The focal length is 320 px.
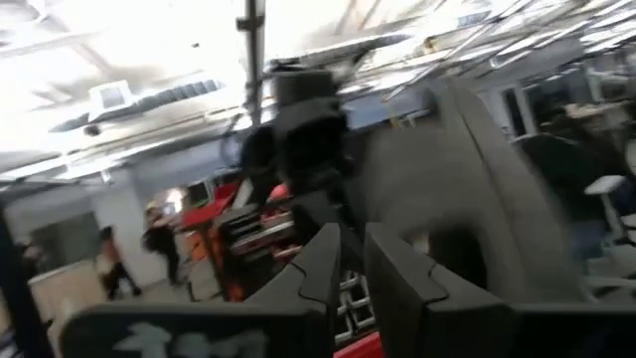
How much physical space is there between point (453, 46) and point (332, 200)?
17.907 ft

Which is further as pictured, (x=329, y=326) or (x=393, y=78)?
(x=393, y=78)

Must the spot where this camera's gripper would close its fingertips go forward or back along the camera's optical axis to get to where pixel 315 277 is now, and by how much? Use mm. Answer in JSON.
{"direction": "back", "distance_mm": 42}

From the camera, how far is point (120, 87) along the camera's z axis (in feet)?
12.077

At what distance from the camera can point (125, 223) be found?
16.254ft

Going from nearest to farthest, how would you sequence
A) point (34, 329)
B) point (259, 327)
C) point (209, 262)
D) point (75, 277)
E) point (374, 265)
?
point (259, 327)
point (374, 265)
point (34, 329)
point (209, 262)
point (75, 277)

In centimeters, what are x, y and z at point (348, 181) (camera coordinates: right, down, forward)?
(2.4, 0.0, 26.2)

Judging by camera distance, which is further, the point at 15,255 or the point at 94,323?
the point at 15,255

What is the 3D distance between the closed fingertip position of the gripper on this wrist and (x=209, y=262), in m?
2.765

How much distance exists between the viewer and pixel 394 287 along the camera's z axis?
75 millimetres

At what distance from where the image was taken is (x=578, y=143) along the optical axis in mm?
2480

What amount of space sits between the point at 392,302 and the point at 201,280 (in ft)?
9.485

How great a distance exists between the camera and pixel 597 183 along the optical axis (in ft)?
7.393

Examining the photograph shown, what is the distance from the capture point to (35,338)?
57.3 centimetres

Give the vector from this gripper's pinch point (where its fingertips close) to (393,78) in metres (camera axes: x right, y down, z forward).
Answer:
(1.142, -1.618, 4.880)

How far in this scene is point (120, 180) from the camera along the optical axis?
4949 mm

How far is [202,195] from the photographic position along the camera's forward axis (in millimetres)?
4282

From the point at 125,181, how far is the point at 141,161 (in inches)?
15.77

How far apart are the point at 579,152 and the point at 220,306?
10.291 feet

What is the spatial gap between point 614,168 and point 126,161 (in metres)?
5.802

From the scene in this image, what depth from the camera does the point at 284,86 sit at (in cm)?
30.3

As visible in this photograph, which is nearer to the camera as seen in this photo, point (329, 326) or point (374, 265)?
point (329, 326)

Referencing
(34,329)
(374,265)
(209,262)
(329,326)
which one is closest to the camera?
(329,326)

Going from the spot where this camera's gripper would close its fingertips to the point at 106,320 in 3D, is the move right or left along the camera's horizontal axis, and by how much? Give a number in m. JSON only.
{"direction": "left", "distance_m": 0.034}

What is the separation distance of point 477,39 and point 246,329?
578.0 cm

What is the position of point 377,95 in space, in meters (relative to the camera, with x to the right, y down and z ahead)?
(0.921, -1.344, 5.082)

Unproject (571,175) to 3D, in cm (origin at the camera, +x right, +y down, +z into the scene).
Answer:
(185.5, -4.0, 232.9)
